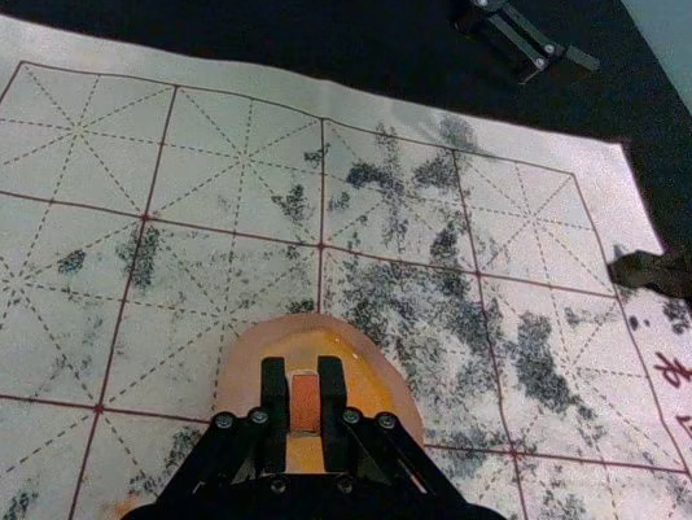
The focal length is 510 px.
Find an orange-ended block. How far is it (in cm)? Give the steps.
Location: (303, 402)
Edges: (305, 374), (305, 432)
Apparent size = 432 - 374 = 58 px
Physical size ~ 1.7 cm
Distance from the camera = focal length * physical size / apparent size = 510 * 1.7 / 58 = 14.9 cm
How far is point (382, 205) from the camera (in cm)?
32.0
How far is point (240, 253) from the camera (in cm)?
27.9
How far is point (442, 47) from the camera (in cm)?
42.9
